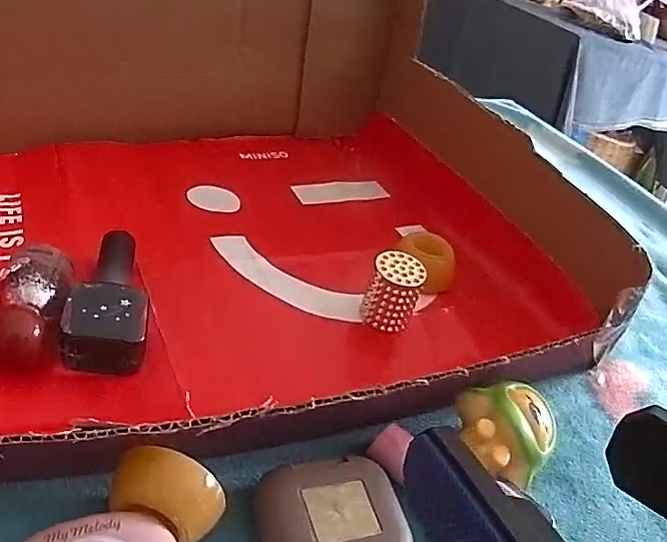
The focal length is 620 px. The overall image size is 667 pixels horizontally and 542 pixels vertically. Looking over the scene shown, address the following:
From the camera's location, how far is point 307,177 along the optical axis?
1.344 feet

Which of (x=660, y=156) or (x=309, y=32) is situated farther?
(x=660, y=156)

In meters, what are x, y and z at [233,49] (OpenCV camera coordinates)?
(-0.061, -0.147, 0.391)

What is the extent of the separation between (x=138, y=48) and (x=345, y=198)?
0.163 metres

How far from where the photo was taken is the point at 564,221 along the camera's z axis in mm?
320

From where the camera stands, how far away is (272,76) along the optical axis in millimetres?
415

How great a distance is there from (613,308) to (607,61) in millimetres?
1143

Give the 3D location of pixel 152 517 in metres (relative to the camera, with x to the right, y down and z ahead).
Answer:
(-0.050, 0.074, 0.169)

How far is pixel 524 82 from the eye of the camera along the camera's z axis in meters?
1.267

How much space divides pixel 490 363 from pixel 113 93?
11.26 inches

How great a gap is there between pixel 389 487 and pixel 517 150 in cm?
21.4

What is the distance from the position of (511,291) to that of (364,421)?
0.147 meters

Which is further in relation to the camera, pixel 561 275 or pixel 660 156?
pixel 660 156

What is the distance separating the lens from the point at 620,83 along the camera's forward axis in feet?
4.139

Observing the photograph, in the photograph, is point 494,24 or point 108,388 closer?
point 108,388

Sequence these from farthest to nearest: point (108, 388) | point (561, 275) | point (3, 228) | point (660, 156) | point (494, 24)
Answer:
1. point (660, 156)
2. point (494, 24)
3. point (561, 275)
4. point (3, 228)
5. point (108, 388)

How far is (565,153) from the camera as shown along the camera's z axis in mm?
580

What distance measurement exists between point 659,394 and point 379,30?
30.5 cm

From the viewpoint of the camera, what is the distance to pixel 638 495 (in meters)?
0.113

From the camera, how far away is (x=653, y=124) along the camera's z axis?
1.419 meters

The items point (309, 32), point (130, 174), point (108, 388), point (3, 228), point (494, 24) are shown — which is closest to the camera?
point (108, 388)

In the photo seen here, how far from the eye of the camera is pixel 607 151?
1.913 meters

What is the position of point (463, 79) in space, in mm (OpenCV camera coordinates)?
(335, -451, 1442)
